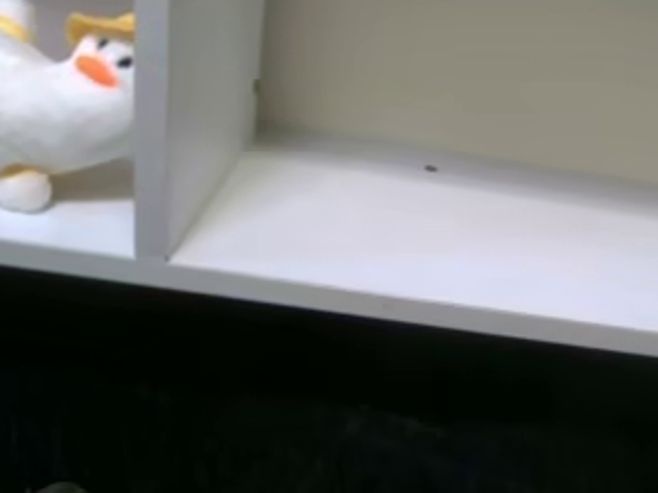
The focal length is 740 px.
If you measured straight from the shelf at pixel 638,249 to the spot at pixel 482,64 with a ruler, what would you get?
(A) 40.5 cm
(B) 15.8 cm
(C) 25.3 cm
B

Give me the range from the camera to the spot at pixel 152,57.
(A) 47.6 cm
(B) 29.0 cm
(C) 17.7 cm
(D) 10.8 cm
B

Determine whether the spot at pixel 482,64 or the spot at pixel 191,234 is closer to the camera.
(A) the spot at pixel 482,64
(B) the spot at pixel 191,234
B

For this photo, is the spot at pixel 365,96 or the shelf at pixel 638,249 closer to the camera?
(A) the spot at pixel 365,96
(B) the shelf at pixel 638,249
B

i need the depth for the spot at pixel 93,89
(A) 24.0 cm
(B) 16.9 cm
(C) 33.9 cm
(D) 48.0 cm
C

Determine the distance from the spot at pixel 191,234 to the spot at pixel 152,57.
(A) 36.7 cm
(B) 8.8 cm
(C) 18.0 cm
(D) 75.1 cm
B

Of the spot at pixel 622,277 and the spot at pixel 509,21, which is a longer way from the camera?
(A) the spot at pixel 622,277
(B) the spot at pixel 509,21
B

